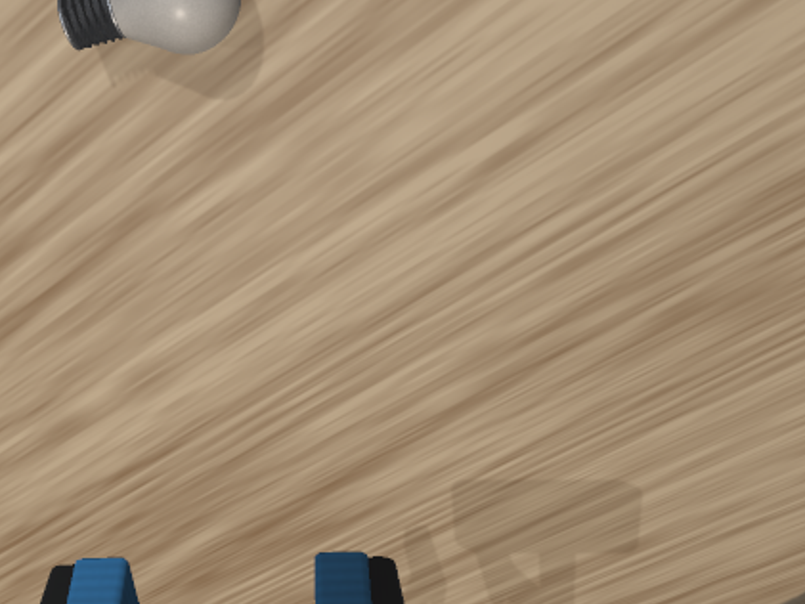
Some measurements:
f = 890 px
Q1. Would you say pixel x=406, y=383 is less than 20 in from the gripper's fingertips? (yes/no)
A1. Yes.

